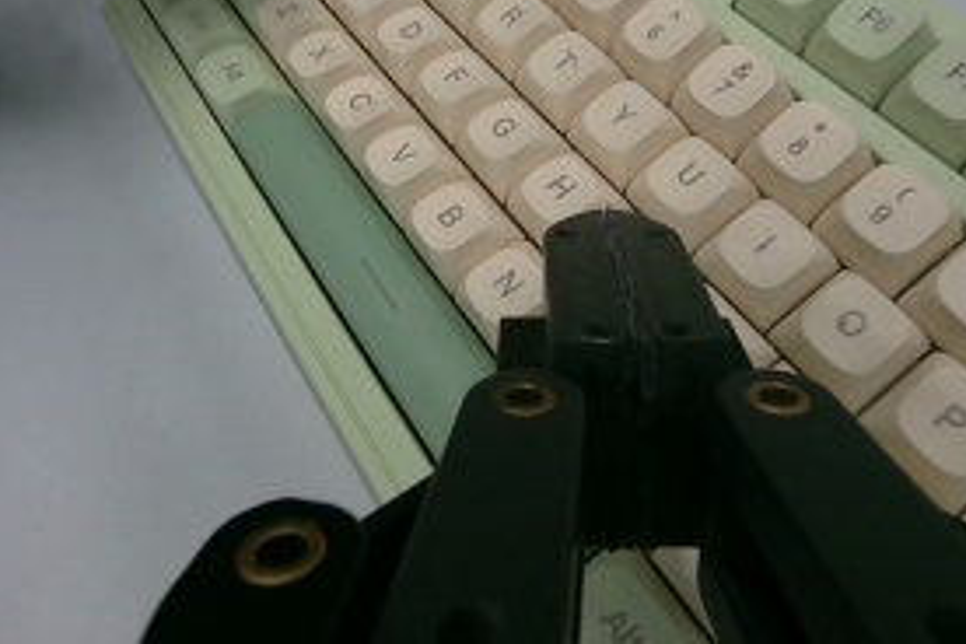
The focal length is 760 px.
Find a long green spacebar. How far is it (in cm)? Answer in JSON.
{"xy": [428, 355], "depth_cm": 12.7}
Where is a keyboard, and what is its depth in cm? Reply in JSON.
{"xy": [526, 33], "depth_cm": 16.1}
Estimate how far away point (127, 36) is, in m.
0.199
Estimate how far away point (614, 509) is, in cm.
7.4
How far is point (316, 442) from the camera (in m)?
0.155
